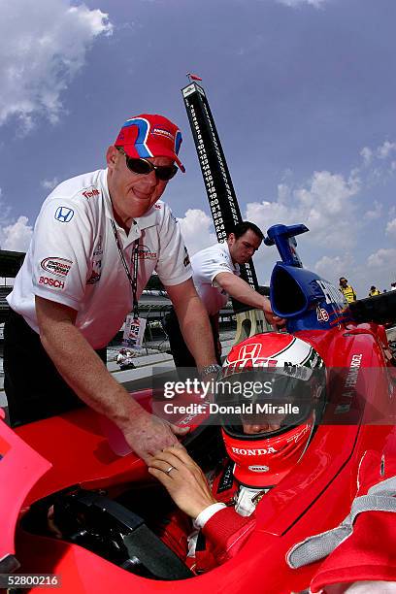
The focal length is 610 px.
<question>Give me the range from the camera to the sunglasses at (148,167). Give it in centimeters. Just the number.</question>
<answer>140.9</answer>
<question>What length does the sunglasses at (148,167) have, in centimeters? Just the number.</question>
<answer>15.0</answer>
